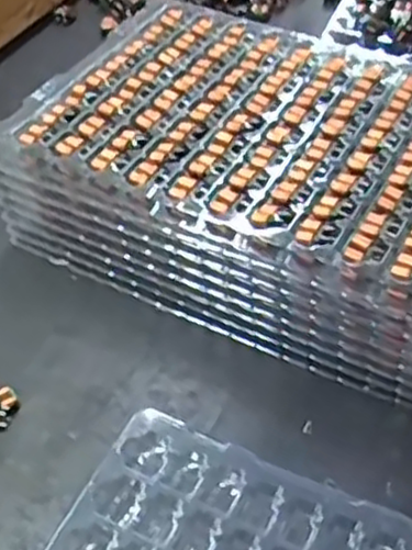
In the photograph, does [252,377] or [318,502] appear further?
[252,377]

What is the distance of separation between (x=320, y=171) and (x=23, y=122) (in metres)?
0.215

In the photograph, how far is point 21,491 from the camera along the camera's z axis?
1.501 ft

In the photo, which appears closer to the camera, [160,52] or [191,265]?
[191,265]

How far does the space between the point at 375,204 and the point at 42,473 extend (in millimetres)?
266

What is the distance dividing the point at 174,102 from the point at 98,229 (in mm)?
113

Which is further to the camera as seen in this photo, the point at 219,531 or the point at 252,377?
the point at 252,377

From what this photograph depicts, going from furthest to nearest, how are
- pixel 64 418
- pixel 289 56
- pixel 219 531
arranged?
1. pixel 289 56
2. pixel 64 418
3. pixel 219 531

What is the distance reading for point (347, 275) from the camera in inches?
17.86

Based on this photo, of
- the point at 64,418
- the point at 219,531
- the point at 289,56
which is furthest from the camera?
the point at 289,56

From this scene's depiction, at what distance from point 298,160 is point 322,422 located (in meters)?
0.175

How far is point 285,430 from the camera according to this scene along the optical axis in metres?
0.478

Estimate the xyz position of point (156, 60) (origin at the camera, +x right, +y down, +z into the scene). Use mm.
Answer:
(-39, -169, 607)

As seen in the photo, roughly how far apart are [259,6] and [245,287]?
0.464 meters

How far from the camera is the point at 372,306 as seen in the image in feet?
1.482

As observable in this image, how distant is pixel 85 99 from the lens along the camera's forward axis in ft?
1.872

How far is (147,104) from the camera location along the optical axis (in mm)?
569

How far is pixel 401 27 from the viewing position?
79.1 cm

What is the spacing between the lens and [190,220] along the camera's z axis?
48.7cm

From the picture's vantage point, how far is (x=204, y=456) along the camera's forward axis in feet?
1.481

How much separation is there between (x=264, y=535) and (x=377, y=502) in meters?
0.070

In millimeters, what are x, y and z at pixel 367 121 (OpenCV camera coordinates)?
(115, -110, 544)

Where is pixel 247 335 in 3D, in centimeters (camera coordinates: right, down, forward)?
(2.9, 4.1, 52.3)
